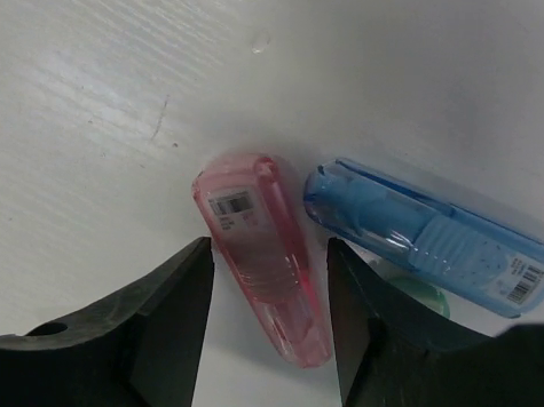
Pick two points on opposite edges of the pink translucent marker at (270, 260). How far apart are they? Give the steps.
Real size ≈ 2.4 cm
Edge pixels: (234, 274), (306, 248)
Size in the image = √((306 − 234)² + (274 − 248)²) = 77 px
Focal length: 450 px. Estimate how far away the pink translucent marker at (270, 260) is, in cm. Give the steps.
Depth = focal length × real size ÷ size in the image = 450 × 2.4 ÷ 77 = 14.0 cm
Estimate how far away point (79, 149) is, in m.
0.138
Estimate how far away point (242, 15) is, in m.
0.119
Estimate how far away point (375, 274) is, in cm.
10.8
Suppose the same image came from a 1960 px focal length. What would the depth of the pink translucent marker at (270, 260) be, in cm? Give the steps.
Depth = focal length × real size ÷ size in the image = 1960 × 2.4 ÷ 77 = 61.1 cm
